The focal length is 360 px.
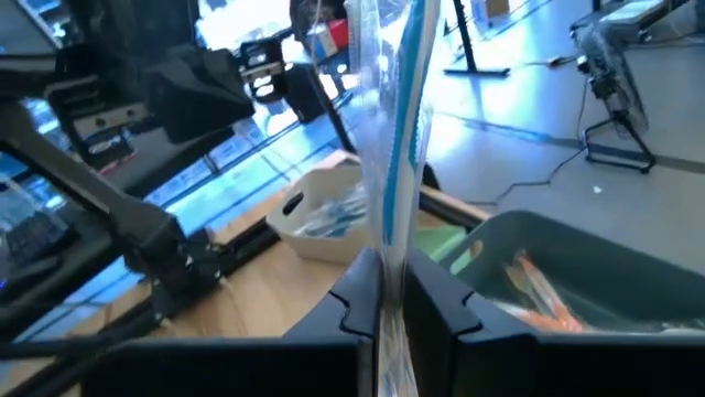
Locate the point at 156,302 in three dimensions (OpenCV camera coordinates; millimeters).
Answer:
(-331, 171, 578)

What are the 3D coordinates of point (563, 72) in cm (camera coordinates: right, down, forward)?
(145.4, -89.4, 250.7)

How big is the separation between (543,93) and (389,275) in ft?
8.893

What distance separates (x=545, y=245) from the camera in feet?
1.144

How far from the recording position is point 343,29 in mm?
2097

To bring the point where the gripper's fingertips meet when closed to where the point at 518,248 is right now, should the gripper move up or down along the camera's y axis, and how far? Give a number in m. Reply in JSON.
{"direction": "down", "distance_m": 0.034}

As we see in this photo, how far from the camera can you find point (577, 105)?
82.84 inches

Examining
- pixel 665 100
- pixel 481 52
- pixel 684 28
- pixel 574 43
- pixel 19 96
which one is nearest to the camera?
pixel 19 96

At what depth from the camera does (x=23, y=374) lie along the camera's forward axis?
595mm

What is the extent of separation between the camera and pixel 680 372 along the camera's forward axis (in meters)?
0.035

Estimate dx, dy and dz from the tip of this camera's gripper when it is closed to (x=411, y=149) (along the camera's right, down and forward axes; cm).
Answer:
(0.2, -3.0, -2.5)

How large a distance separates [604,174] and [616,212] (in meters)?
0.258

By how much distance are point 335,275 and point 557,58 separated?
2876mm

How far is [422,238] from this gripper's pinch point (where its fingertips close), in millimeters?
378

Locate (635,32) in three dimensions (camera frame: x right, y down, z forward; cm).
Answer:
(187.4, -112.3, 238.9)

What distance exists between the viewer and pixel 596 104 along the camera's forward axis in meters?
2.039

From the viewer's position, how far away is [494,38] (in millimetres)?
3640

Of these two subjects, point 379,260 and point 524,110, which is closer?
point 379,260

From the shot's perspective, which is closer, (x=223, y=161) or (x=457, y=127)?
(x=457, y=127)

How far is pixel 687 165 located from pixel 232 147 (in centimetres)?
341.7

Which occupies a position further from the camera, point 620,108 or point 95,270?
point 620,108

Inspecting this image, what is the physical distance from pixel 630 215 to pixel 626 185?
184 mm

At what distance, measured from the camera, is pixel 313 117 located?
358.6cm

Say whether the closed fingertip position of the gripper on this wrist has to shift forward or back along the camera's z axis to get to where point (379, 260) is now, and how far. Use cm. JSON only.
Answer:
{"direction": "back", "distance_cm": 1.8}

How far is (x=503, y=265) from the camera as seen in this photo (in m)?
0.375

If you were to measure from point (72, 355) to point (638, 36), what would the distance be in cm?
326.2

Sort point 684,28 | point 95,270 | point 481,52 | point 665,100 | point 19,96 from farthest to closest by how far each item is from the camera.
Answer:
point 481,52 > point 684,28 > point 665,100 > point 95,270 > point 19,96
